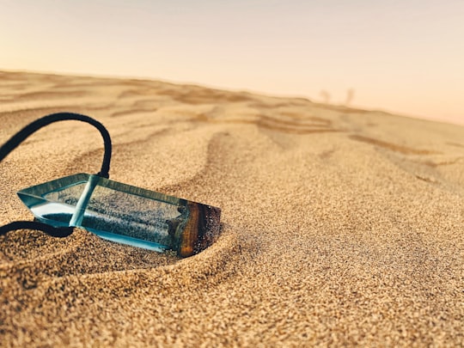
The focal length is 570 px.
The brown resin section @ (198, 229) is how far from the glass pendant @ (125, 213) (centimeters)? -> roughly 1.6 cm
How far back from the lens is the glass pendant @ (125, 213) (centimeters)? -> roughly 11.7 cm
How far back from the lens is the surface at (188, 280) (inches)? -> roughly 4.3 in
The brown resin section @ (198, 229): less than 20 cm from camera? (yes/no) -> yes
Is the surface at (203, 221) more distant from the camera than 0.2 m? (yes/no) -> no
